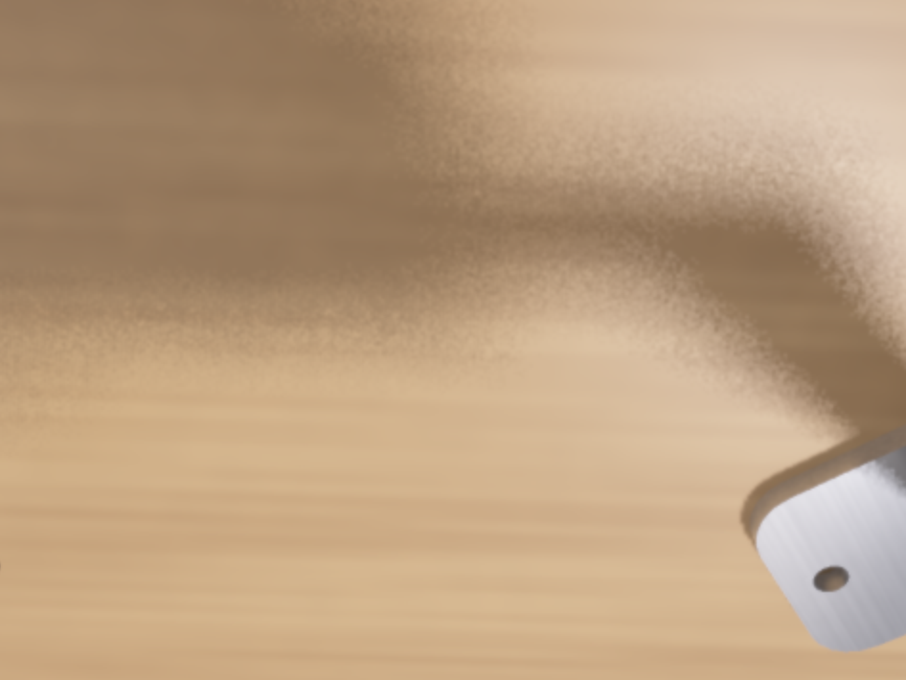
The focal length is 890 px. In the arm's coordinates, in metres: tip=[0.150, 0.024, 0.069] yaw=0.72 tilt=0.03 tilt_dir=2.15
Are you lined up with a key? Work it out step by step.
Key: at (891, 531)
Where the gripper would land: (488, 489)
Error right in the picture ~ 0.043 m
Error up in the picture ~ -0.004 m
Picture right, in the arm's axes = (cos(yaw), sin(yaw)) = (cos(0.72), sin(0.72)) = (0.752, 0.659)
Picture up, in the arm's axes = (-sin(yaw), cos(yaw)) = (-0.659, 0.752)
Move = error right * picture right + error up * picture up = 0.043 * (0.752, 0.659) + (-0.004) * (-0.659, 0.752) = (0.035, 0.025) m
Target = tip + move = (0.150, 0.024) + (0.035, 0.025) = (0.185, 0.049) m
Distance to move = sqrt(0.035**2 + 0.025**2) = 0.043 m
Lined up (within 0.02 m)? 0.043 >= 0.02, so no
